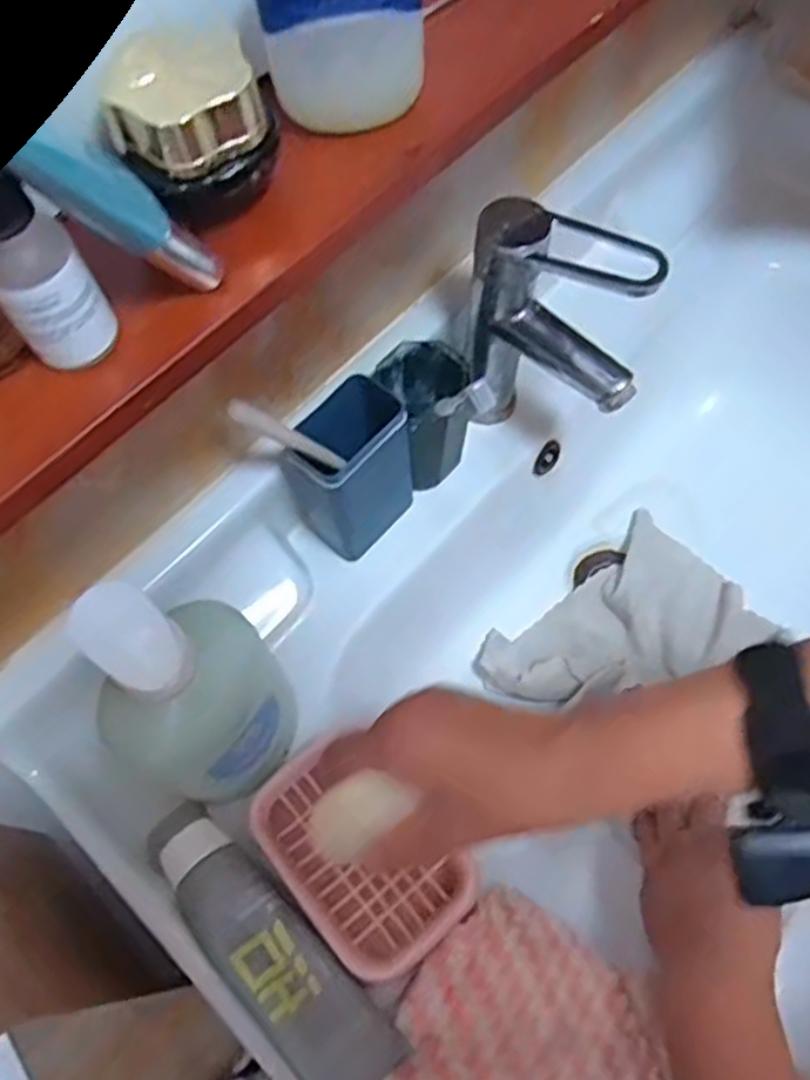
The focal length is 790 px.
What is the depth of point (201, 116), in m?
0.249
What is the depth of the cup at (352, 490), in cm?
50.0
